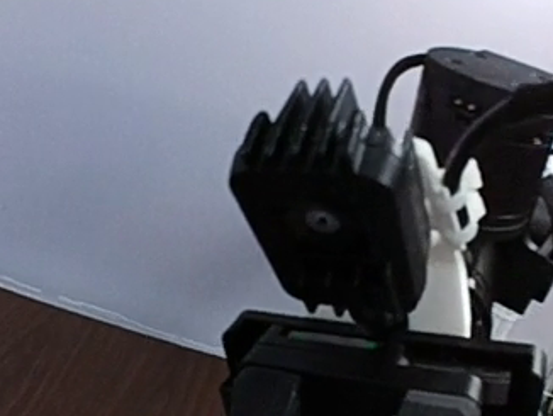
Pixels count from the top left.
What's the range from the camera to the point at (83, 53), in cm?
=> 71.8
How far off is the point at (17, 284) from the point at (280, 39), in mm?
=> 544
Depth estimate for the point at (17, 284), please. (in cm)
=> 83.1
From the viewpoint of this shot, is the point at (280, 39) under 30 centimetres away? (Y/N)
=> N
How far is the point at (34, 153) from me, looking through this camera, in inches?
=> 30.2
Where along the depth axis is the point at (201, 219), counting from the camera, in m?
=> 0.777
